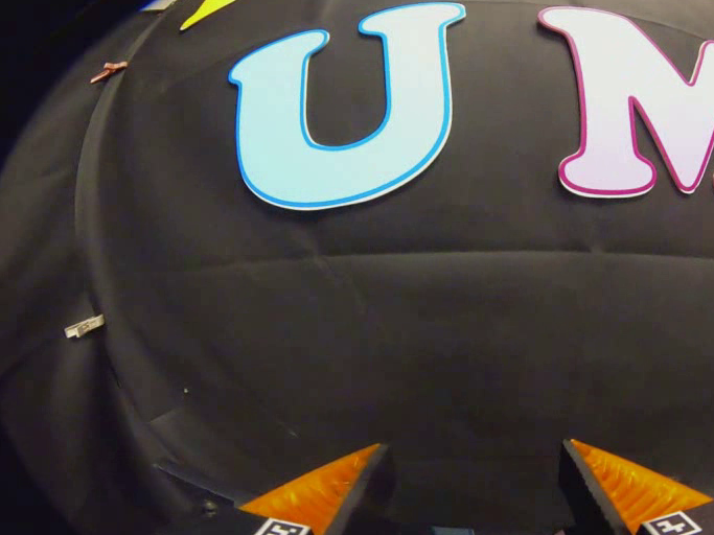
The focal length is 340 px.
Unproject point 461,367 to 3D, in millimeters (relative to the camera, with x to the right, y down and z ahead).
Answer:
(125, 142, 392)

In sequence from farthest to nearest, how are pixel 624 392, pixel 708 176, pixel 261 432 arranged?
1. pixel 261 432
2. pixel 624 392
3. pixel 708 176

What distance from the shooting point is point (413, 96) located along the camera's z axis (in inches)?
13.23

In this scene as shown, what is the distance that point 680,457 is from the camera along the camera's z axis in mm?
293

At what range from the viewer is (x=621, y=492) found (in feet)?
0.206

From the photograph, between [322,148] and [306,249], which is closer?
[322,148]

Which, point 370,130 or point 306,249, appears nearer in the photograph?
point 370,130

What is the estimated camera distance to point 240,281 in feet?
1.557

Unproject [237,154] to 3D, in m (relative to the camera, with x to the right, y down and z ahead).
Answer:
(-0.174, -0.175, 0.425)

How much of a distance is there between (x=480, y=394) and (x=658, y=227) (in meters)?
0.331

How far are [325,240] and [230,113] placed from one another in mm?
272

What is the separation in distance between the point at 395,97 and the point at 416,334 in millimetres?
320

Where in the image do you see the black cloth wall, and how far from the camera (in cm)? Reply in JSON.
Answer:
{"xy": [468, 339], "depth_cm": 37.9}

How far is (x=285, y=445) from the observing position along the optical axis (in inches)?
22.32

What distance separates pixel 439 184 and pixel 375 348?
0.788 feet

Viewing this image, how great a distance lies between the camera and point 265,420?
22.06 inches

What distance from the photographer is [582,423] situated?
352 millimetres

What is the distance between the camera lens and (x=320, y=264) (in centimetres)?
42.2
